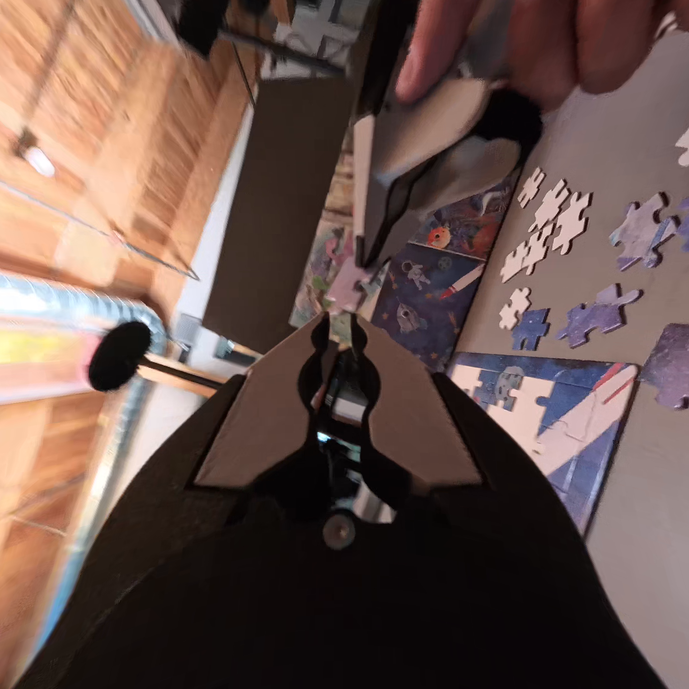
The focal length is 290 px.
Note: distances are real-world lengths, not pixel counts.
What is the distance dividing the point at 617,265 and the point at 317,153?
381mm

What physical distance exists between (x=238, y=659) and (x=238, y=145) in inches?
194.81

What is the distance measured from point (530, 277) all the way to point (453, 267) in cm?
11.2

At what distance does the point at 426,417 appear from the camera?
7.9cm

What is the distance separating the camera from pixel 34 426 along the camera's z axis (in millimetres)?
2628

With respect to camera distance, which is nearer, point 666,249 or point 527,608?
point 527,608

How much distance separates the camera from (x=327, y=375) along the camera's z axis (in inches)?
17.04

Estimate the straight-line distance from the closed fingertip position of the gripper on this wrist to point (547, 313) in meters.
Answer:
0.152

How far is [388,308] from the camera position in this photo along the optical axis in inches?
14.48

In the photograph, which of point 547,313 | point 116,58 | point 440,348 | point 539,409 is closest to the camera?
point 539,409

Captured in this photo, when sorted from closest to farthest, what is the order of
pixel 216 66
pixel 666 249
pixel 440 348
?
pixel 666 249 → pixel 440 348 → pixel 216 66

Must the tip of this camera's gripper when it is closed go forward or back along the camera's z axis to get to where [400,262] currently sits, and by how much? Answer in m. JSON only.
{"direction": "forward", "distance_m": 0.209}

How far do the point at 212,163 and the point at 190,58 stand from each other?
992 millimetres

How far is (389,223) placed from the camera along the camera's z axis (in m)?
0.147

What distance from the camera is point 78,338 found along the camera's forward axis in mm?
2412

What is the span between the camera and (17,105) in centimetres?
194.9

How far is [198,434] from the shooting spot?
7.4cm

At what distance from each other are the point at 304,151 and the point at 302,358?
0.424 m

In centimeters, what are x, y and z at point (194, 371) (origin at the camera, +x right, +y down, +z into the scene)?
(-119.3, 21.2, 229.7)

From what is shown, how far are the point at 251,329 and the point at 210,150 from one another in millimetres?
4489

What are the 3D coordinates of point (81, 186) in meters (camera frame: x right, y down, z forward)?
(-2.292, -1.373, 2.517)

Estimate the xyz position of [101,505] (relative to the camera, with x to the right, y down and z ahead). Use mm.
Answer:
(-2642, 1751, 3145)

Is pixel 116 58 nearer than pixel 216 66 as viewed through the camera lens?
Yes

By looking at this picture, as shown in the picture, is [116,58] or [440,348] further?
[116,58]

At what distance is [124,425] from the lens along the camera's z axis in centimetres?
313.3

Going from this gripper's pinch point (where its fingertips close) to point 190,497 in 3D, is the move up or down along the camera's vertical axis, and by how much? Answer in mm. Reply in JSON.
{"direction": "down", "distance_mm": 47}

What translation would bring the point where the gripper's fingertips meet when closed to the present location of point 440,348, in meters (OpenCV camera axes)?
(0.115, 0.019, 0.196)
